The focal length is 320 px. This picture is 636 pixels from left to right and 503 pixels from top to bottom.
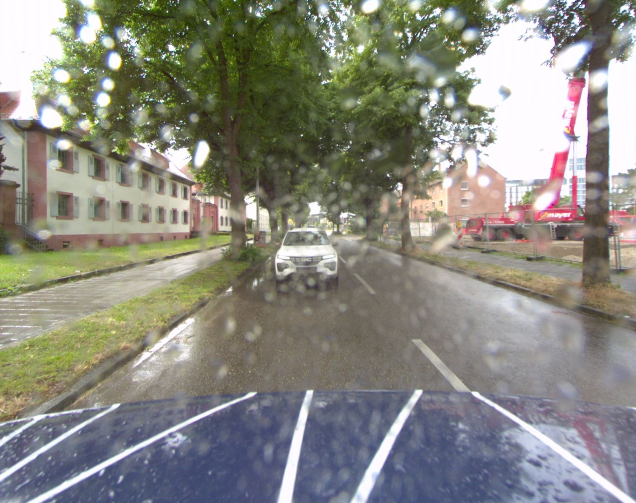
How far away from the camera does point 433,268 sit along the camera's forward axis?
41.6ft

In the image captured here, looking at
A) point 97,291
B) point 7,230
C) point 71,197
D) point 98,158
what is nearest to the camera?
point 97,291

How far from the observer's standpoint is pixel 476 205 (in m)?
52.5

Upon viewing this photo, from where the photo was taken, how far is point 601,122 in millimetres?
6060

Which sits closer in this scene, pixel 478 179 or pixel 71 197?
pixel 71 197

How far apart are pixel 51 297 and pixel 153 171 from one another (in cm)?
2594

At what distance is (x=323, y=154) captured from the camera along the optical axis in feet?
117

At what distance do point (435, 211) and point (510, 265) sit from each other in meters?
42.5

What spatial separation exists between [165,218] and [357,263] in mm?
25919

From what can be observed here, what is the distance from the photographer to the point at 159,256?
46.1 feet

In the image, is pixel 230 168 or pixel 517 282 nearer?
pixel 517 282

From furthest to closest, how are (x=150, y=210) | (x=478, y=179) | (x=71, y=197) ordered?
(x=478, y=179), (x=150, y=210), (x=71, y=197)

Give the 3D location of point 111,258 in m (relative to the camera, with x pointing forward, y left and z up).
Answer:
(13.09, 8.47, -0.28)

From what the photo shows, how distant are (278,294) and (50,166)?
1863 cm

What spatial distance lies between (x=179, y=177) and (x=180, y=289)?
31.1 meters

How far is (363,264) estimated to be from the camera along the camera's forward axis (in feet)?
45.4

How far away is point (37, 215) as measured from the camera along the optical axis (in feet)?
57.3

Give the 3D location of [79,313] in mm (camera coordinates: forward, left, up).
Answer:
(5957, 4409, -1126)

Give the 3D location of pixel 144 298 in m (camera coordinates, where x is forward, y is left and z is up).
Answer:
(7.17, 3.84, -1.04)

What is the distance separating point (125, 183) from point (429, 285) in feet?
86.2

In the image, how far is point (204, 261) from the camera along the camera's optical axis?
13.5 meters

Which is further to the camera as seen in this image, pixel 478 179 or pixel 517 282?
pixel 478 179

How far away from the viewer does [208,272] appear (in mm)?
10722
